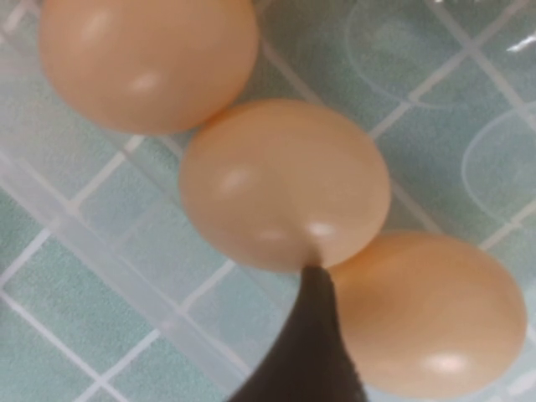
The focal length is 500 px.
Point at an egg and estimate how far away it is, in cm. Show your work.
Position in the image: (142, 66)
Opposite edges: (43, 67), (252, 67)
Apparent size = 252 - 43 = 209 px
Physical size ~ 4.7 cm
Distance from the camera = focal length * physical size / apparent size = 500 * 4.7 / 209 = 11.2 cm
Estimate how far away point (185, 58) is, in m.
0.108
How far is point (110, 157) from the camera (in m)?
0.155
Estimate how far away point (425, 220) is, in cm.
15.3
